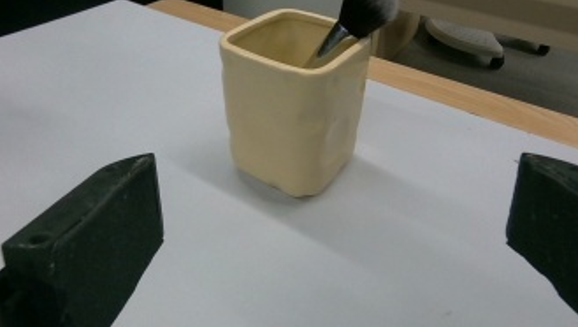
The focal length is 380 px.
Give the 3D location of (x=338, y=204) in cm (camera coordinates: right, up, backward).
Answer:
(3.7, -3.1, -28.8)

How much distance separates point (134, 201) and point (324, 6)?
5.333 ft

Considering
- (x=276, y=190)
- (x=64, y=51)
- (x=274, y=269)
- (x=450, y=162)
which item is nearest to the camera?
(x=274, y=269)

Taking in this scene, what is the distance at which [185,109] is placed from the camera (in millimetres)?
378

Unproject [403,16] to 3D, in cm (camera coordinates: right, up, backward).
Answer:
(51.3, 65.8, -165.9)

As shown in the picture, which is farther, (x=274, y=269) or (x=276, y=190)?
(x=276, y=190)

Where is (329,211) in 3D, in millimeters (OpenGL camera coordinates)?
(30, -35, -283)

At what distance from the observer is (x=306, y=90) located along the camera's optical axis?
218 mm

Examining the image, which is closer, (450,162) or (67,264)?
(67,264)

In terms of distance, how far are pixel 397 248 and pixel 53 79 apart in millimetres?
392

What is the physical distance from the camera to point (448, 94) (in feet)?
1.452

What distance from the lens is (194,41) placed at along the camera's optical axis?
1.624 feet

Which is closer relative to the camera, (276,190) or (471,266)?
(471,266)

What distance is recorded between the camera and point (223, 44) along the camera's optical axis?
23.8cm

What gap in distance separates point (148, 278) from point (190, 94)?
214 millimetres

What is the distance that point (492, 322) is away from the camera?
222mm

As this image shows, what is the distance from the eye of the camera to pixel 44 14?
1274mm

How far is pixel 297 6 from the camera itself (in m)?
1.621

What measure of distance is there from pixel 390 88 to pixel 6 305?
403 millimetres

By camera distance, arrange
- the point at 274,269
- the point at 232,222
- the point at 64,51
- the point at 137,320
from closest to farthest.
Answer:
the point at 137,320 → the point at 274,269 → the point at 232,222 → the point at 64,51

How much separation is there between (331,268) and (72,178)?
21.2cm

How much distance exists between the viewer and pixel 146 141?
34.0cm

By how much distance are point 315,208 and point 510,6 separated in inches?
49.83
